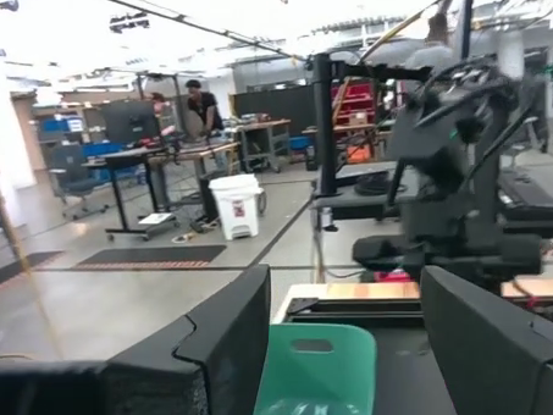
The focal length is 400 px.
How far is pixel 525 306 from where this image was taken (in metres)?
0.660

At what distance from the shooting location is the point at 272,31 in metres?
5.459

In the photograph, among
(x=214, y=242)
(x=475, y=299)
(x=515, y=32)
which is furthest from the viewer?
(x=515, y=32)

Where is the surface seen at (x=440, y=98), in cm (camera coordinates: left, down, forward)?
(-16.4, -10.9, 38.3)

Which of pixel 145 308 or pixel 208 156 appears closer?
pixel 145 308

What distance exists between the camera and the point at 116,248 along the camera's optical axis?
4.203m

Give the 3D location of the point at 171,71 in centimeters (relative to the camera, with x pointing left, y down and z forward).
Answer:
(145.0, -190.0, 567.7)

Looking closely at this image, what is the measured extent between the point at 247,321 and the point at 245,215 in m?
3.863

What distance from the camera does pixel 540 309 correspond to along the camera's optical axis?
2.115 feet

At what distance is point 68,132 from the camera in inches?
222.89

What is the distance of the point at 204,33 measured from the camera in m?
5.566

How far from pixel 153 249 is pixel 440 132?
3.918 metres

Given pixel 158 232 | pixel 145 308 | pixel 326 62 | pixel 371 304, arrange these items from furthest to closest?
1. pixel 158 232
2. pixel 145 308
3. pixel 326 62
4. pixel 371 304

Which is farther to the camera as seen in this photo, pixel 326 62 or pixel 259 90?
pixel 259 90

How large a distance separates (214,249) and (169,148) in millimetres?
1489

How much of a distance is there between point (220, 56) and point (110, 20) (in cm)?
145.7

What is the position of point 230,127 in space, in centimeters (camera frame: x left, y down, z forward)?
(64.7, -114.0, 574.1)

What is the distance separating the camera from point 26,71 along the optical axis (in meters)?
5.436

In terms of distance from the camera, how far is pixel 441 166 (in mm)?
373

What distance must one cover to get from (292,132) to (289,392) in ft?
18.710

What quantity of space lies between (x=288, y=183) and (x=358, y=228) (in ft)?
7.864

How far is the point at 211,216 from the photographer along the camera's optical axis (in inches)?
176.33

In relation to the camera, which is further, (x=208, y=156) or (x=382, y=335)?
(x=208, y=156)
